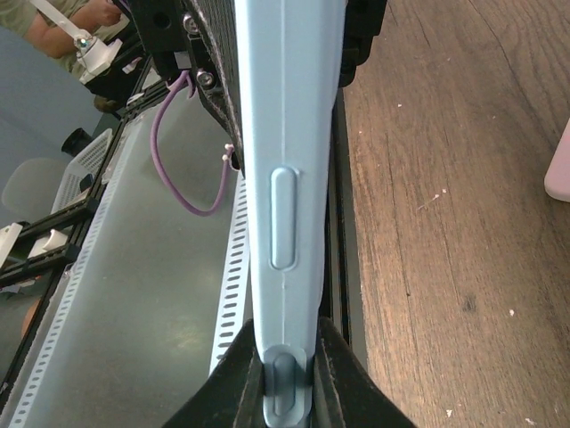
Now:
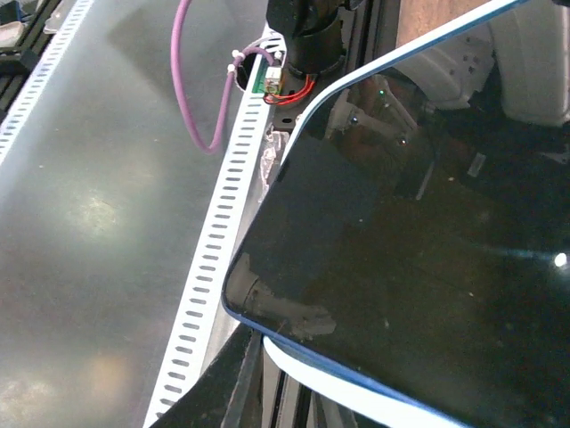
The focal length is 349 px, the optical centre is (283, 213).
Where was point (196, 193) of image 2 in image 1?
[214, 257]
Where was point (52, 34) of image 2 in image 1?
[107, 182]
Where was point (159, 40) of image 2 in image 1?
[175, 158]
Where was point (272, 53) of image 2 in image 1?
hidden
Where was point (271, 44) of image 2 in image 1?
hidden
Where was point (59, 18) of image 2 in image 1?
[110, 170]
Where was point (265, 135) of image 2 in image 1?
hidden
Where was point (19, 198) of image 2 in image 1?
[92, 306]
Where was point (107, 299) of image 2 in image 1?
[158, 363]
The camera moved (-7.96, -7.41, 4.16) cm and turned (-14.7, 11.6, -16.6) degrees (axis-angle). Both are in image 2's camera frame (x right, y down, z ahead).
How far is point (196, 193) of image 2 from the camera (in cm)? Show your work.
Same point in image 1: (214, 257)
Lens distortion: small
Corrected for the turn = (214, 257) rotated by (14.7, -11.6, 16.6) degrees = (139, 134)
Disparity in y = 134 - 193 = -59 px
Pixels from centre = 134 - 213 = -79 px
Depth = (focal length * move down - pixels from centre * move ahead) / disparity = (349 * (-7.41) - (-79) * 4.16) / (-59) = (-2586.09 - (-328.64)) / (-59) = -2257.45 / (-59) = 38.3 cm
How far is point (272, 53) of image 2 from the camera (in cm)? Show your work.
Same point in image 1: hidden, so can't triangulate
Depth by eye ≈ 44.2 cm
